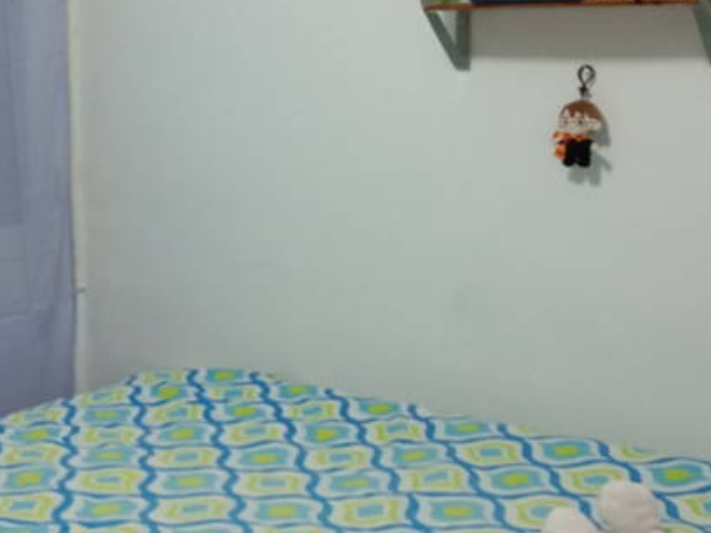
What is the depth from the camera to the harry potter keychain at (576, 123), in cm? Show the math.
Edge pixels: (595, 70), (557, 160)
Physical span parallel to the image plane ≈ 14.8 cm
Apparent span = sqrt((595 - 557)^2 + (160 - 70)^2) = 98 px
Focal length ≈ 1480 px
Depth = focal length * physical span / apparent span = 1480 * 14.8 / 98 = 223.5 cm
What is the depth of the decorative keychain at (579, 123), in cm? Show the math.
Edge pixels: (594, 67), (556, 159)
Physical span parallel to the image plane ≈ 15.1 cm
Apparent span = sqrt((594 - 556)^2 + (159 - 67)^2) = 100 px
Depth = focal length * physical span / apparent span = 1480 * 15.1 / 100 = 223.5 cm
